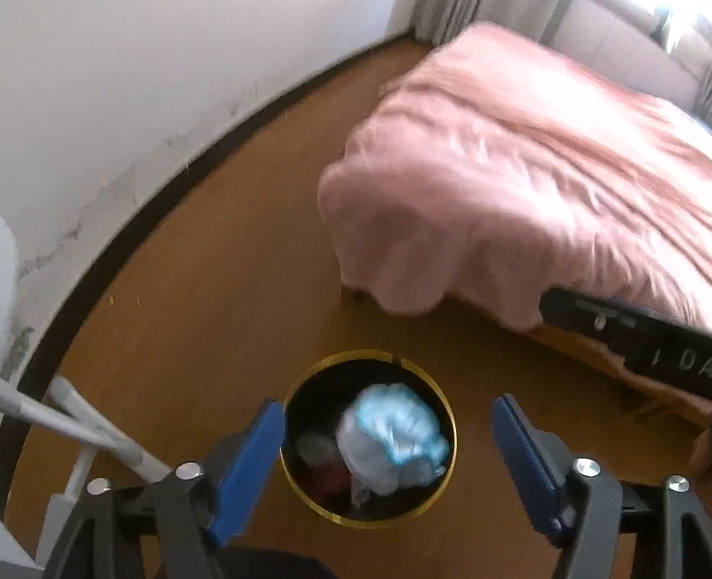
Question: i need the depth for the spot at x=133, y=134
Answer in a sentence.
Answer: The range from the camera to the spot at x=133, y=134 is 0.64 m.

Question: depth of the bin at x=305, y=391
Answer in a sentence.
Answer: The photo places the bin at x=305, y=391 at a depth of 0.48 m.

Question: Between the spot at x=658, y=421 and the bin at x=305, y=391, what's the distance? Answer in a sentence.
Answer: The segment joining the spot at x=658, y=421 and the bin at x=305, y=391 has a length of 1.12 m.

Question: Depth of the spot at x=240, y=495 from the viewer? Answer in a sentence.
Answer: From the lens, the spot at x=240, y=495 is about 0.09 m away.

